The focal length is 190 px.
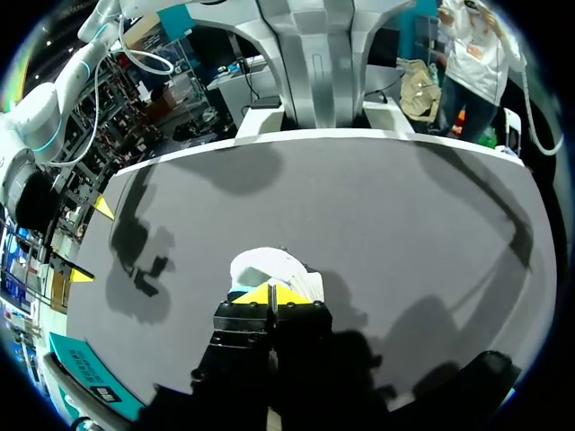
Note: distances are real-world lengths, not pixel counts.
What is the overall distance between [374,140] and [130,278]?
593mm

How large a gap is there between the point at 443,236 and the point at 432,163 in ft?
0.526

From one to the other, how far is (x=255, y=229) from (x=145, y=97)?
14.706 ft

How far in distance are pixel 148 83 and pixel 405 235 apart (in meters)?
4.586

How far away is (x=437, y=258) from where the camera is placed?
20.1 cm

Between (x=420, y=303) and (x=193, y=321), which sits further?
(x=193, y=321)

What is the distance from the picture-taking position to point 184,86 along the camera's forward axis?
269.4 cm

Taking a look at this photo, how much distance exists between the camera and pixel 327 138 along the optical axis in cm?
36.8

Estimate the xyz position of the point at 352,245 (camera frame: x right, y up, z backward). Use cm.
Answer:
(9.7, -4.2, -24.6)

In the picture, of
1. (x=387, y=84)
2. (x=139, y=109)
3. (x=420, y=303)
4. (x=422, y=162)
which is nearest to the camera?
(x=420, y=303)

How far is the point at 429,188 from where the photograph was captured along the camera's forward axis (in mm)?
258

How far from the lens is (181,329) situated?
227 millimetres

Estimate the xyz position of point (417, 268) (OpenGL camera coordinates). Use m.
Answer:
(0.187, -0.073, -0.205)

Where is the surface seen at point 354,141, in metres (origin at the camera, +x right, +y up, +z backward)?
(0.149, 0.151, -0.349)

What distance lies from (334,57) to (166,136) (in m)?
2.661

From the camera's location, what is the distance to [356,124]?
68.9 cm

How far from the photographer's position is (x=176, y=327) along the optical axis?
23.1 cm

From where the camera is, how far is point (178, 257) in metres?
0.296

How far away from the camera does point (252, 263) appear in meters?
0.131

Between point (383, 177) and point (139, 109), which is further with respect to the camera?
point (139, 109)

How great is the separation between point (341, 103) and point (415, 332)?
678 millimetres

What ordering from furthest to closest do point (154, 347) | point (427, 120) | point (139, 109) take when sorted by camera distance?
point (139, 109)
point (427, 120)
point (154, 347)

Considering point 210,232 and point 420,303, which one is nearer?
point 420,303
